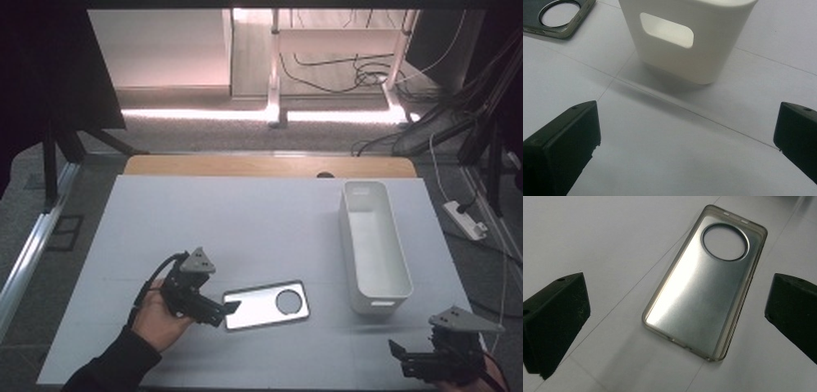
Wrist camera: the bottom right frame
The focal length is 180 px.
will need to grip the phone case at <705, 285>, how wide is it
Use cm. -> Around 8.3 centimetres
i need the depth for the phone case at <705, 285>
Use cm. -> Around 18.4 centimetres
